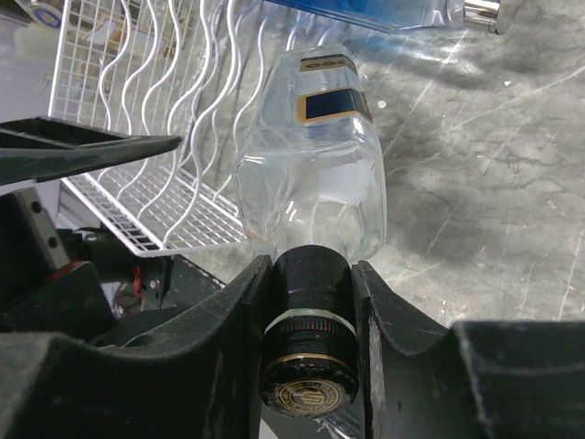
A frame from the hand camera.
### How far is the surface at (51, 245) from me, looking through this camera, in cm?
21.9

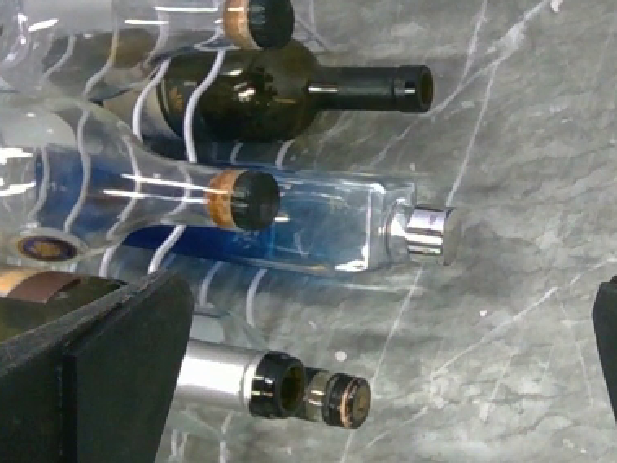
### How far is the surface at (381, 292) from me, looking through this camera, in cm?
45.5

